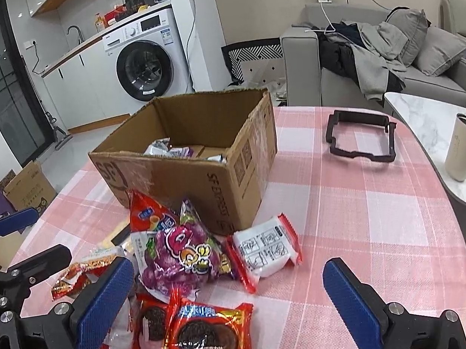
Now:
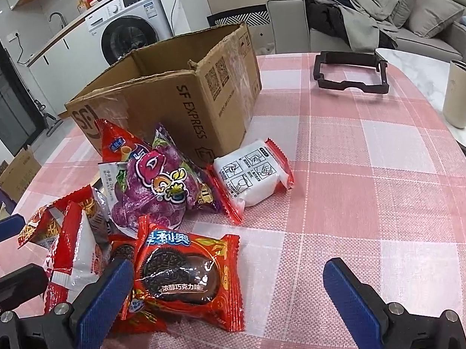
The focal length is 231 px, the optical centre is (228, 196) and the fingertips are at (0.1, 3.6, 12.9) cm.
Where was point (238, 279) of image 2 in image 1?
[250, 339]
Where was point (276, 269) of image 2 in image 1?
[281, 331]
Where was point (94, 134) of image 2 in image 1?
[117, 186]
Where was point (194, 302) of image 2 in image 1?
out of view
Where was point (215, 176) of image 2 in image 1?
[234, 247]
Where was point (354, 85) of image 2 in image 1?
[364, 155]
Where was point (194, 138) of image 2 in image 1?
[217, 213]
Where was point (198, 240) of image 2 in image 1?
[222, 312]
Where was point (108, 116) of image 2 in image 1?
[135, 179]
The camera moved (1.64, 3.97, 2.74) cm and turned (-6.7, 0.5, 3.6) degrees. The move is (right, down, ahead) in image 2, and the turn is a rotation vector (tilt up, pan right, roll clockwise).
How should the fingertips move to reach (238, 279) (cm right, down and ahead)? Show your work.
Same point in image 1: (250, 339)
Lens distortion: too large to triangulate
Depth ≈ 14.2 cm
Right of the camera ≈ 0.7 cm
Down from the camera ≈ 5.4 cm
From the fingertips = (right, down, depth) - fingertips = (0.7, 5.4, 14.2) - (0.1, 3.6, 12.9) = (0.6, 1.8, 1.3) cm
Is that point where the fingertips would close? no
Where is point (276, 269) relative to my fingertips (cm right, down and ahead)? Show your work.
Same point in image 1: (281, 331)
Lens distortion: too large to triangulate
Depth ≈ 14.3 cm
Right of the camera ≈ 3.1 cm
Down from the camera ≈ 4.7 cm
From the fingertips = (right, down, depth) - fingertips = (3.1, 4.7, 14.3) - (0.1, 3.6, 12.9) = (3.0, 1.1, 1.4) cm
Is that point where the fingertips would close? maybe
